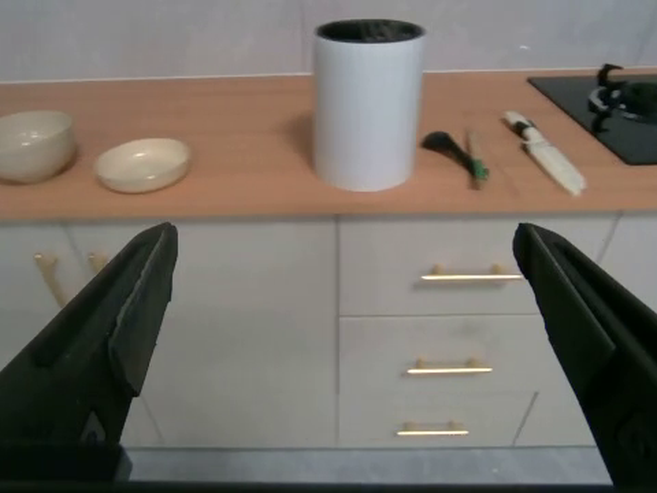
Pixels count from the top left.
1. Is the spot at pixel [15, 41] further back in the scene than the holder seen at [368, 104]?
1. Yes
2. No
1
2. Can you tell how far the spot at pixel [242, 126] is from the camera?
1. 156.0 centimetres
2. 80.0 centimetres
2
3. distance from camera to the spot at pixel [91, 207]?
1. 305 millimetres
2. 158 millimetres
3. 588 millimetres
3
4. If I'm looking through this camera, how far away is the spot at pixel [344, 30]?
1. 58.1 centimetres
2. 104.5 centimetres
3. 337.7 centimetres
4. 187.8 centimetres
1
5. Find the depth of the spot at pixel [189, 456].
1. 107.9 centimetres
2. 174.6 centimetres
1
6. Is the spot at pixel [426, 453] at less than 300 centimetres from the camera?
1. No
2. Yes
2
